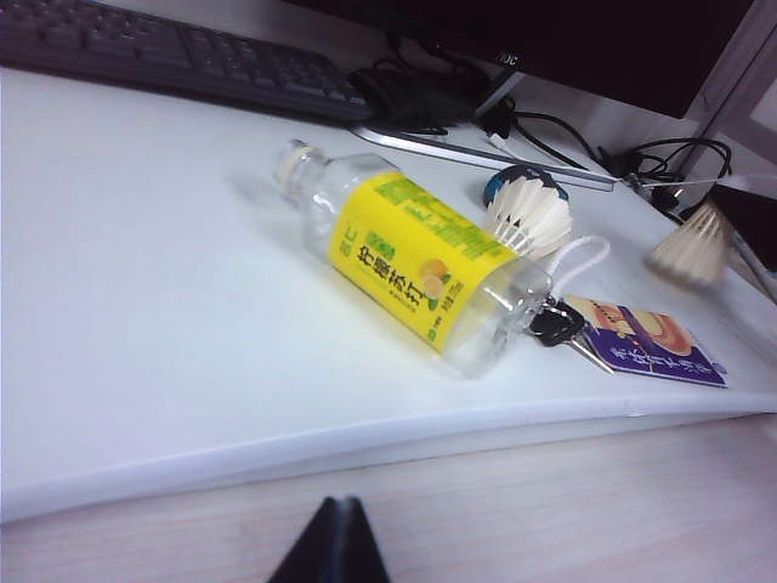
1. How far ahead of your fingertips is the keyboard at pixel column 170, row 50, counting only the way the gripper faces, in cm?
Looks like 39 centimetres.
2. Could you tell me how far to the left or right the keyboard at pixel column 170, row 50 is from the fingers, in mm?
Should be 166 millimetres left.
